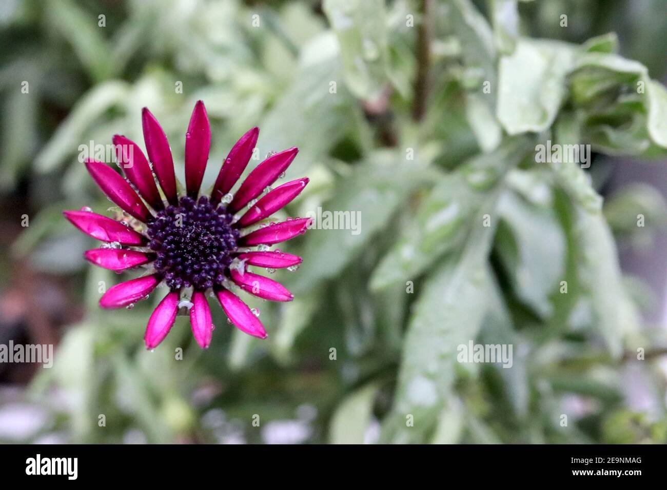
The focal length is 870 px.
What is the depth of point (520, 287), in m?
0.259
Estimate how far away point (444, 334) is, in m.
0.201
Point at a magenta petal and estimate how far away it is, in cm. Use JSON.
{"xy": [197, 148], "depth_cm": 14.3}
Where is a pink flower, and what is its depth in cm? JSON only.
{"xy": [192, 228], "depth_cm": 15.3}
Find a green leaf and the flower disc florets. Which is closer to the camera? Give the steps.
Green leaf: pixel (439, 339), depth ≈ 20.0 cm
Flower disc florets: pixel (193, 243), depth ≈ 15.0 cm
Comparison: 15.0 < 20.0
Closer: flower disc florets
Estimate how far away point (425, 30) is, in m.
0.226
